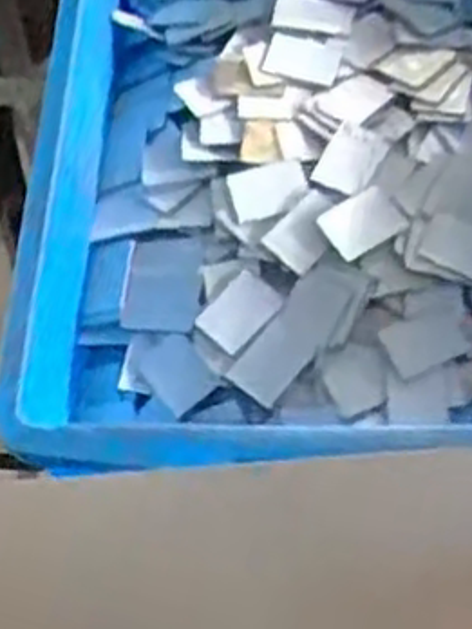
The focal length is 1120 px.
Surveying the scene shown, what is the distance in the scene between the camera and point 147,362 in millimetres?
693

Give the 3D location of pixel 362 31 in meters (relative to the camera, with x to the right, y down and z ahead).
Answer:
(0.085, -0.189, 0.795)

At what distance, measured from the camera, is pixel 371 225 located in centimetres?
69.7

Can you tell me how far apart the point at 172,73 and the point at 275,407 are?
27.6cm

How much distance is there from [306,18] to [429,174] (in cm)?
15.7

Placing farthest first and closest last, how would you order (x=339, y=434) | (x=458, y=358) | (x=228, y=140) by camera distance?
(x=228, y=140), (x=458, y=358), (x=339, y=434)

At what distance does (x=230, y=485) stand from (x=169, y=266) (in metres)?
0.253

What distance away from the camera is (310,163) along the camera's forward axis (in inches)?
28.64

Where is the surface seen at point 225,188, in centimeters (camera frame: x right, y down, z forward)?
(-0.7, -7.8, 72.8)

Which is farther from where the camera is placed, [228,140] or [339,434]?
[228,140]

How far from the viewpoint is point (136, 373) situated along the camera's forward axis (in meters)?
0.693

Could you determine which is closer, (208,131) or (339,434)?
(339,434)

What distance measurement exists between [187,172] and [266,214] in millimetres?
69

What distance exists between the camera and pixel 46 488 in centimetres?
48.7

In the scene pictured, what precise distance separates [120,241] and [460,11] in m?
0.288

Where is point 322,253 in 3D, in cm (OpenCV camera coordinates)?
(5.2, -3.6, 69.3)

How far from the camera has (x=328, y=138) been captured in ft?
2.402

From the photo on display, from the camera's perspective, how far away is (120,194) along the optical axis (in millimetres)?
761

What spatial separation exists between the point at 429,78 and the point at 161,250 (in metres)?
0.208

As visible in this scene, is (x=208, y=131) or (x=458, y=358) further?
(x=208, y=131)

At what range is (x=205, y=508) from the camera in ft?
1.615

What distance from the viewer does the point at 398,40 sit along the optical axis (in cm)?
78.6

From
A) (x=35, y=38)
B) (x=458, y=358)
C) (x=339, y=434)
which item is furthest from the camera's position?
(x=35, y=38)
